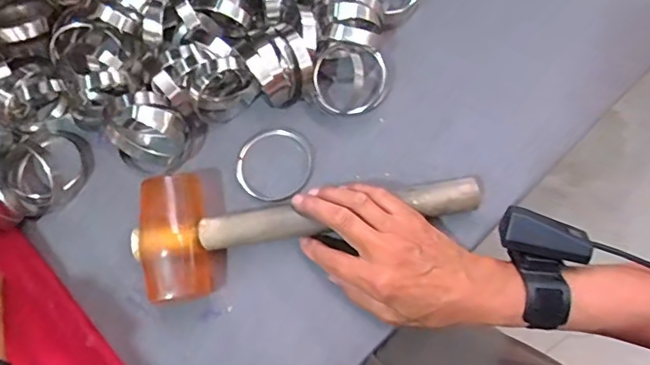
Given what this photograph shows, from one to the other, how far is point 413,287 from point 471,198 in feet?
0.317

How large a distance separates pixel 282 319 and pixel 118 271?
164mm

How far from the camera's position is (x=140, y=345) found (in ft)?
1.471

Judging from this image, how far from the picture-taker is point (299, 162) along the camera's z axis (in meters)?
0.488

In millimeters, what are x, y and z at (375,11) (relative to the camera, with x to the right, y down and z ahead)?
(46, -157, 460)

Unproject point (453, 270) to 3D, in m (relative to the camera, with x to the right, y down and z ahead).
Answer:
(0.105, 0.071, 0.408)

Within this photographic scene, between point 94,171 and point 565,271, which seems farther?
point 94,171

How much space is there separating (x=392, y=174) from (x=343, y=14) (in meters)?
0.153

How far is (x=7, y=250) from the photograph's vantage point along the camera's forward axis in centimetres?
46.3

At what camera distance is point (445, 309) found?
1.322 ft

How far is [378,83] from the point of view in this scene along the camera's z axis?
495 mm

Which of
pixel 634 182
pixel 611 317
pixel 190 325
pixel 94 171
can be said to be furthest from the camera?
pixel 634 182

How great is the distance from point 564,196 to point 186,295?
99.5cm

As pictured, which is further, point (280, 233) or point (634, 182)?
point (634, 182)

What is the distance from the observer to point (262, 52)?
44.2 centimetres

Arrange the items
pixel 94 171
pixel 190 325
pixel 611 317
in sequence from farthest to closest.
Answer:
pixel 94 171, pixel 190 325, pixel 611 317

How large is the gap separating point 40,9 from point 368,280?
0.435m

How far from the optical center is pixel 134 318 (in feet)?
1.503

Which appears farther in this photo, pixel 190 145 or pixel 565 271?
pixel 190 145

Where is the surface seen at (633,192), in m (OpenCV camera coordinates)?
(0.732, 0.024, 1.192)

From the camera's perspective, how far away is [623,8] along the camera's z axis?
749 mm

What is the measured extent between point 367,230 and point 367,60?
191 mm

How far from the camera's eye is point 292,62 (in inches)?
17.85
